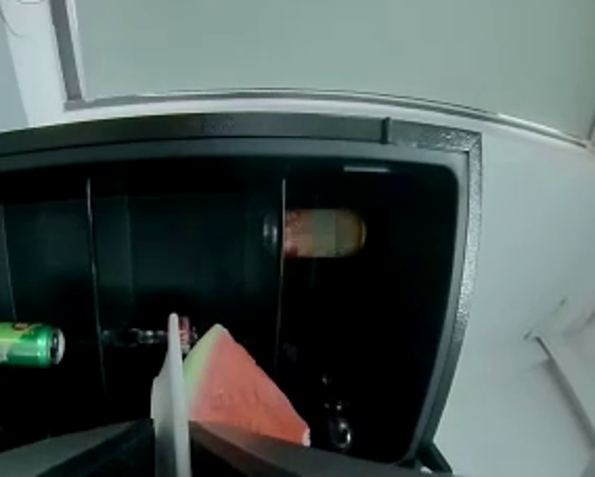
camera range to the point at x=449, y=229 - 307 mm
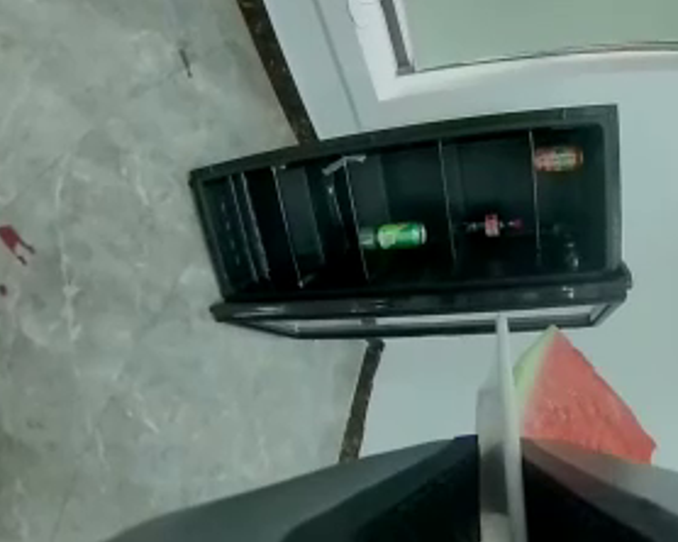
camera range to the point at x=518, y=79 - 962 mm
